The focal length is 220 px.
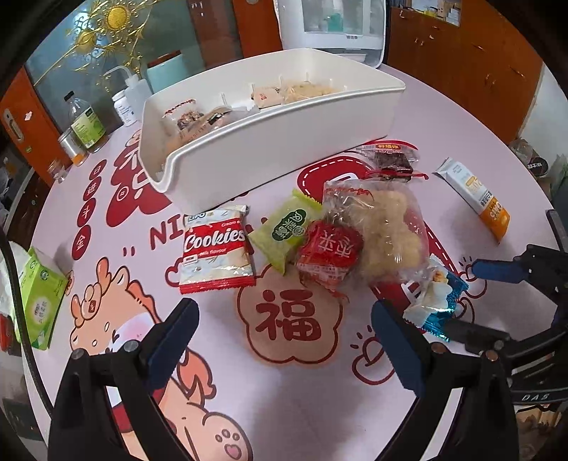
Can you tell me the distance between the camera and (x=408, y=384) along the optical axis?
0.06 metres

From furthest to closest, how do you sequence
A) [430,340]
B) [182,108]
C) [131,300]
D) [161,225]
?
[182,108], [161,225], [131,300], [430,340]

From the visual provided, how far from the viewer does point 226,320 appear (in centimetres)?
16.3

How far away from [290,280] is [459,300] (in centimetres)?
16.3

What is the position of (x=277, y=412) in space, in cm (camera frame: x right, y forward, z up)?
(-0.4, 12.1, -13.5)

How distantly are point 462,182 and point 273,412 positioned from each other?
12.06 inches

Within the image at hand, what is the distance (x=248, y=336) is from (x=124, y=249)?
18.3 cm

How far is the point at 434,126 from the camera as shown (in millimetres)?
290

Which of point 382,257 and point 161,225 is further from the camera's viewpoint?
point 161,225

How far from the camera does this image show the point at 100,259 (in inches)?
8.14

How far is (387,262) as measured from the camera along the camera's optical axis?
14.9 centimetres

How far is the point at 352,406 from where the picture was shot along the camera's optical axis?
11.8cm

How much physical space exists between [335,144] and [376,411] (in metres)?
0.27

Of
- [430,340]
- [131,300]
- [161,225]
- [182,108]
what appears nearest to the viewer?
[430,340]

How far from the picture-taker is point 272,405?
124 millimetres

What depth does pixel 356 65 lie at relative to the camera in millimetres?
248

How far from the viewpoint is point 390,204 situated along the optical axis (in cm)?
15.8

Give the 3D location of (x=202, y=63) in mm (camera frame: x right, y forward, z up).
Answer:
(-232, 462, 489)

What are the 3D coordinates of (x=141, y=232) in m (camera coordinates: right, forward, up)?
(-0.170, 0.221, 0.000)

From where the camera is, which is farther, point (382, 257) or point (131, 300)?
point (131, 300)

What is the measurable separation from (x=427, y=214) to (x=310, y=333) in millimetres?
171

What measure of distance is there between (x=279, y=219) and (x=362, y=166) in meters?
0.13

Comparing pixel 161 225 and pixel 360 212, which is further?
pixel 161 225
